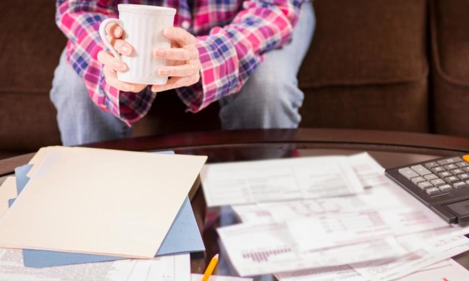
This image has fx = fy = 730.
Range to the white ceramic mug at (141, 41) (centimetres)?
106.7 cm.

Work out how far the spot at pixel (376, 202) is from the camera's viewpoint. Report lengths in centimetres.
115.4 cm.

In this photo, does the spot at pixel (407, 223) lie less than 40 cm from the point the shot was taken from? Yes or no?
No.

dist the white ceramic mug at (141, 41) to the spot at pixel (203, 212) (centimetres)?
27.6 cm.

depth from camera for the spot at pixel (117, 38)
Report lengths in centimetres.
108.2 cm.

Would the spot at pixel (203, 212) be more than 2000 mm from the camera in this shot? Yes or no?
No.

